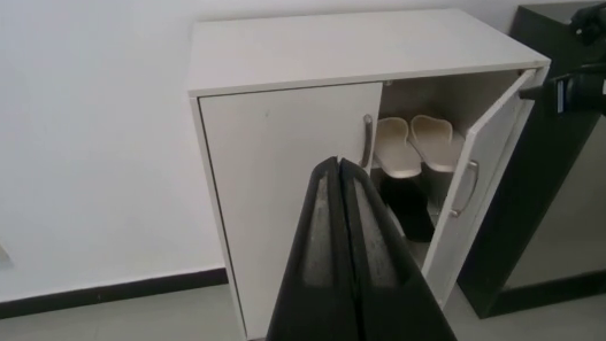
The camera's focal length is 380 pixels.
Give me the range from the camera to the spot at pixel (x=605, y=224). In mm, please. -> The camera is 839 millimeters from the spot at pixel (x=605, y=224).
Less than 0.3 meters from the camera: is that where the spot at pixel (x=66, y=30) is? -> no
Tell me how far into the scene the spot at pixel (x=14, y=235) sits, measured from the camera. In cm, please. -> Somewhere near 86.4 centimeters.
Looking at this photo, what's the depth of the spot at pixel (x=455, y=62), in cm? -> It's 51.3 centimeters away.
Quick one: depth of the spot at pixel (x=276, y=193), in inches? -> 21.9 inches, roughly.
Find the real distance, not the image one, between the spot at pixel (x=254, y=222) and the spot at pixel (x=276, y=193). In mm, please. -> Straight line: 63 millimeters.
